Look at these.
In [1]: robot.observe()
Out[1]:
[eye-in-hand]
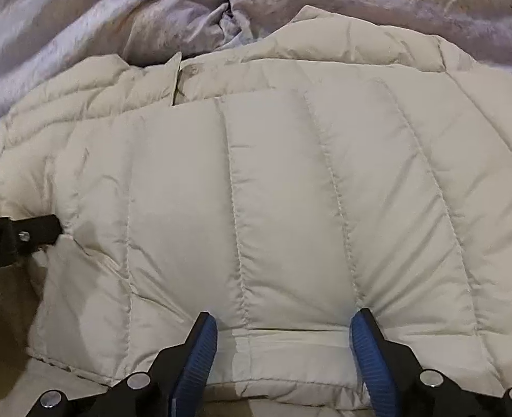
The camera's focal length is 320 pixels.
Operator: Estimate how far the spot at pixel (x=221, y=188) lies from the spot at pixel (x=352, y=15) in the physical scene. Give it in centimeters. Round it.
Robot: About 20 cm.
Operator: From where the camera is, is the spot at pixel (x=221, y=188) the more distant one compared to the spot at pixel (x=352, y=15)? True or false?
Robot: False.
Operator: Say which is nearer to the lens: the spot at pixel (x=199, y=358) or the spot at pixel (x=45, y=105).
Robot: The spot at pixel (x=199, y=358).
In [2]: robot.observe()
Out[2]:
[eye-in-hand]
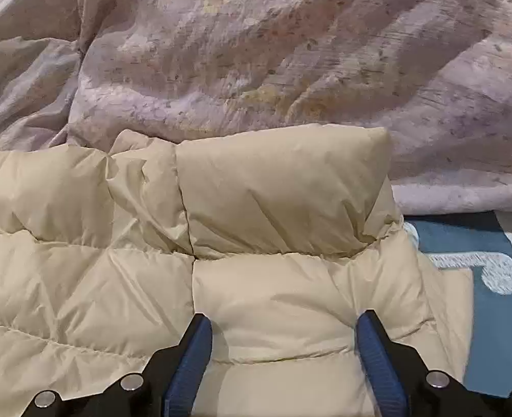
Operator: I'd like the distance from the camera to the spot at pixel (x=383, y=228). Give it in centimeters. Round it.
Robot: About 13 cm.
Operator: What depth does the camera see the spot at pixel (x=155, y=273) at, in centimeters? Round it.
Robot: About 14 cm.
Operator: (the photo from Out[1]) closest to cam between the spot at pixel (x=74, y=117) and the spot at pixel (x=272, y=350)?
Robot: The spot at pixel (x=272, y=350).
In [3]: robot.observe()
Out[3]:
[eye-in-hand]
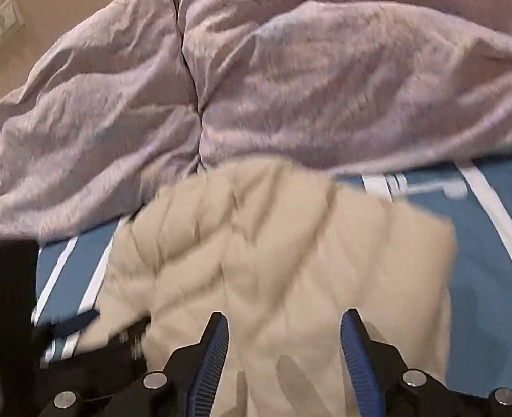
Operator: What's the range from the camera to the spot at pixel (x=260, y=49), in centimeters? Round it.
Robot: About 34 cm.
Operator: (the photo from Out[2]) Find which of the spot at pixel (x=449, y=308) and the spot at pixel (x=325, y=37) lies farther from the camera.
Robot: The spot at pixel (x=325, y=37).
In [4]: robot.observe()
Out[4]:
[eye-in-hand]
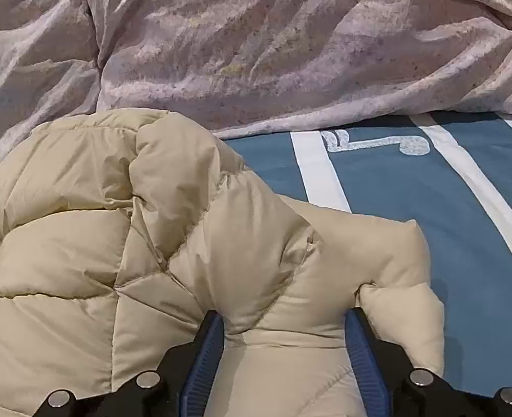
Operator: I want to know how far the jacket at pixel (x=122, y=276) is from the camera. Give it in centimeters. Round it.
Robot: About 10 cm.
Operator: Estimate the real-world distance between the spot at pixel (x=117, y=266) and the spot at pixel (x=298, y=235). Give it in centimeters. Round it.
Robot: About 7 cm.
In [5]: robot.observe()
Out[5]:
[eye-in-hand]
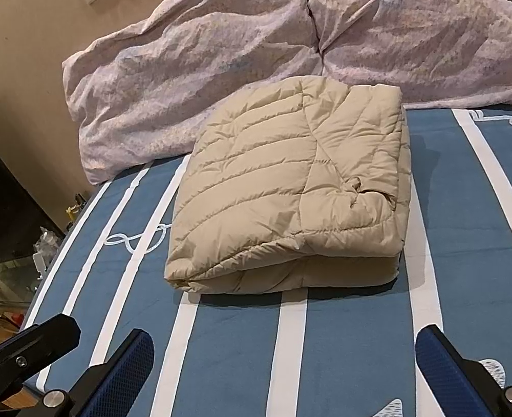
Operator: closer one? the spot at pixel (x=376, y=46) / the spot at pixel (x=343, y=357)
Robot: The spot at pixel (x=343, y=357).
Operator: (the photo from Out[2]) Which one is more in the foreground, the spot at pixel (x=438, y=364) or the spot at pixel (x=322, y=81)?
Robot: The spot at pixel (x=438, y=364).
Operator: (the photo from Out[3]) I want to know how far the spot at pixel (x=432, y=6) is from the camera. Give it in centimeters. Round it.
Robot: About 28 cm.
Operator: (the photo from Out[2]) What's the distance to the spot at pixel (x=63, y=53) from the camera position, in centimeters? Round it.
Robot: About 22 cm.
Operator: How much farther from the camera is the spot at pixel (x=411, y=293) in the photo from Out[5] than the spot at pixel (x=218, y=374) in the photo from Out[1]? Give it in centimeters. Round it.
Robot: 17 cm.
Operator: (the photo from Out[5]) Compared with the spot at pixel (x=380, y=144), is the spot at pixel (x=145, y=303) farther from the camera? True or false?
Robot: True.
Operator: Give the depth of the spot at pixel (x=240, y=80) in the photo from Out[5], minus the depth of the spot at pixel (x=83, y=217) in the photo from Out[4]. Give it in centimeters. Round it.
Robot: 45 cm.
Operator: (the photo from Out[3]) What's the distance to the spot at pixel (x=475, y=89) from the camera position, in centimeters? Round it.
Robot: About 29 cm.
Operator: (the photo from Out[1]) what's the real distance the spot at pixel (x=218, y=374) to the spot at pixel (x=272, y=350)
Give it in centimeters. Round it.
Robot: About 2 cm.
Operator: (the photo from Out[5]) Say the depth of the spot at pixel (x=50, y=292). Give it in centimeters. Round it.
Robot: About 50 cm.
